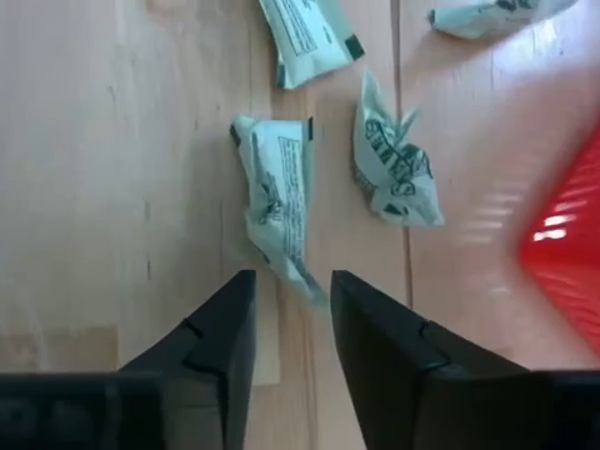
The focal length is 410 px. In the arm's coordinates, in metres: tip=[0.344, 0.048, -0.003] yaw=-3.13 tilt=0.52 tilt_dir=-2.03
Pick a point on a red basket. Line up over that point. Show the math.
Red basket: pixel (593, 254)
Going straight down, the gripper lands at: (296, 290)
Error right in the picture ≈ 0.081 m
Error up in the picture ≈ 0.010 m
Picture right, in the arm's axes = (cos(yaw), sin(yaw)) = (cos(-3.13), sin(-3.13)) = (-1.000, -0.012)
Picture up, in the arm's axes = (-sin(yaw), cos(yaw)) = (0.012, -1.000)
Move = error right × picture right + error up × picture up = 0.081 × (-1.000, -0.012) + 0.010 × (0.012, -1.000) = (-0.081, -0.011) m
Goal = tip + move = (0.344, 0.048) + (-0.081, -0.011) = (0.263, 0.037) m
Length of the move = √((-0.081)² + (-0.011)²) = 0.082 m
Lined up to begin with (within 0.02 m)? 0.082 ≥ 0.02, so no
